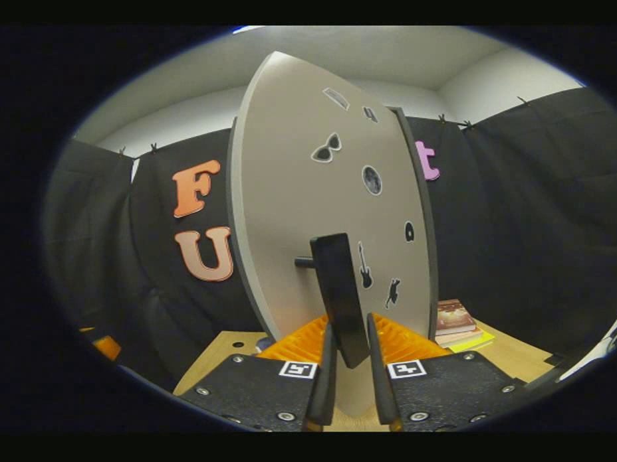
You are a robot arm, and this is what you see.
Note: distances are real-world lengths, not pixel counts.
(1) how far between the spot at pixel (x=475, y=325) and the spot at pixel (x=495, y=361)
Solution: Approximately 19 cm
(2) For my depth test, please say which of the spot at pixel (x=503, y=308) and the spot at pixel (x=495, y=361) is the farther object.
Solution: The spot at pixel (x=503, y=308)
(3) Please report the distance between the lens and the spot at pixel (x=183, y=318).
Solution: Approximately 100 cm
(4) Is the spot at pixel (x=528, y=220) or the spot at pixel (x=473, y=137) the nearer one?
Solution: The spot at pixel (x=528, y=220)
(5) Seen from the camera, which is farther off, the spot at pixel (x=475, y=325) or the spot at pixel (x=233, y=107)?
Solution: The spot at pixel (x=233, y=107)
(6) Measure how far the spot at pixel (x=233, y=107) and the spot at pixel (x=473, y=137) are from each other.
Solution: Approximately 177 cm
